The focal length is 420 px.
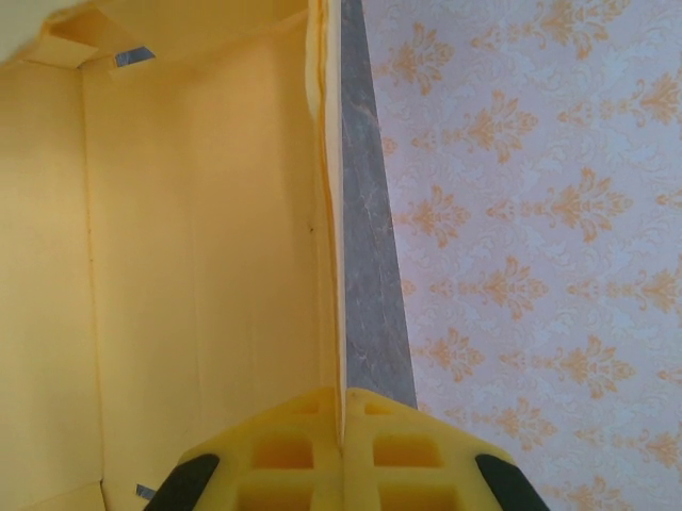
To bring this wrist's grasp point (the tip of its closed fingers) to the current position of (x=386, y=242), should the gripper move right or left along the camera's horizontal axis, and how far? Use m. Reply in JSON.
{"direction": "right", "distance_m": 0.037}

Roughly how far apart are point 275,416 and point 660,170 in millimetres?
347

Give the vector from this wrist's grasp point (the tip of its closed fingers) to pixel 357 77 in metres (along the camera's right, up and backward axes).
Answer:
(0.010, 0.180, -0.250)

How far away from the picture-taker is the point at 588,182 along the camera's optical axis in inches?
12.94

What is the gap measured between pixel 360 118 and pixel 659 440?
1.220ft

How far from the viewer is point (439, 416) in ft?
1.479

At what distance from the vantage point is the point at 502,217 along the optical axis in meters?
0.369

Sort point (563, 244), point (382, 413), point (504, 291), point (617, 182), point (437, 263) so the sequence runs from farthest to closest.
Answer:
1. point (437, 263)
2. point (504, 291)
3. point (563, 244)
4. point (617, 182)
5. point (382, 413)

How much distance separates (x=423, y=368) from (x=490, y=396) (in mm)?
72

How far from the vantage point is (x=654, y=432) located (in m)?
0.351

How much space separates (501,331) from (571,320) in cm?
6.2

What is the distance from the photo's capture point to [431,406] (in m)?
0.452

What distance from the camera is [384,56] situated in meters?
0.382

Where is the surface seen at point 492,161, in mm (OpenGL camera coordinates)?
(128, 79, -361)

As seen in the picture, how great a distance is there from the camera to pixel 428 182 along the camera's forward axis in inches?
15.46

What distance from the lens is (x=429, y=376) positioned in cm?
44.4

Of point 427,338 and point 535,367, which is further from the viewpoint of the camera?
point 427,338

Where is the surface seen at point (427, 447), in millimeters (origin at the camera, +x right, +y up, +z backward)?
(14, -33, -70)

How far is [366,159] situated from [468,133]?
0.095m

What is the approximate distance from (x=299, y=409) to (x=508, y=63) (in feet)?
1.130

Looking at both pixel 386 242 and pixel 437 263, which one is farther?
pixel 437 263

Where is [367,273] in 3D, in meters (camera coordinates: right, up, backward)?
(0.018, -0.018, -0.349)

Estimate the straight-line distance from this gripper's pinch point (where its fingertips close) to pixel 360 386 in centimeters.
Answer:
25.3

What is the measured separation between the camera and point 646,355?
1.114ft

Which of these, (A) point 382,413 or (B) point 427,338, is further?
(B) point 427,338

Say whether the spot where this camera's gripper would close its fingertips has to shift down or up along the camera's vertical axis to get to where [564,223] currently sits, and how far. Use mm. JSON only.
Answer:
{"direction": "up", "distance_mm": 59}

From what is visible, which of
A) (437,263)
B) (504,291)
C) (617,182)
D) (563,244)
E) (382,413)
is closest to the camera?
(382,413)
